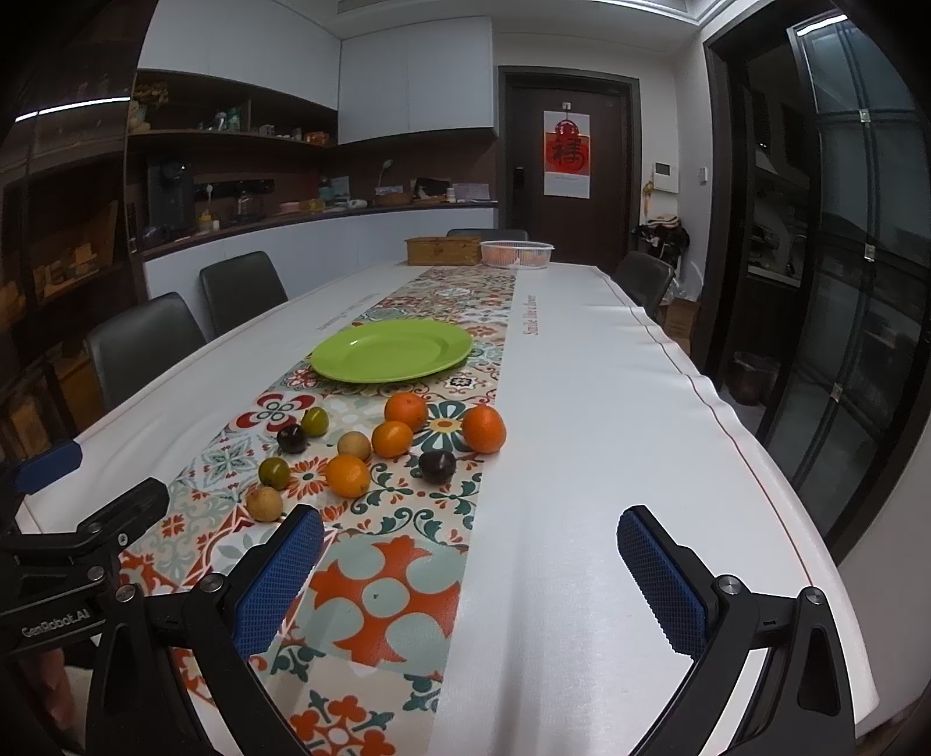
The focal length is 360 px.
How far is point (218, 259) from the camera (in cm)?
101.5
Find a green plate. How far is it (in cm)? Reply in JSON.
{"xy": [389, 350], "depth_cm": 49.0}
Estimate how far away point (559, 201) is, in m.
2.22
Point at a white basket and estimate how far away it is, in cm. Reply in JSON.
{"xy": [496, 253], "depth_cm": 113.6}
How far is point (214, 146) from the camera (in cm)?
106.4
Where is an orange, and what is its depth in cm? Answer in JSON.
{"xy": [483, 426], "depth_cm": 28.4}
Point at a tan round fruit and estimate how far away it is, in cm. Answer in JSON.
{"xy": [263, 505], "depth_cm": 21.5}
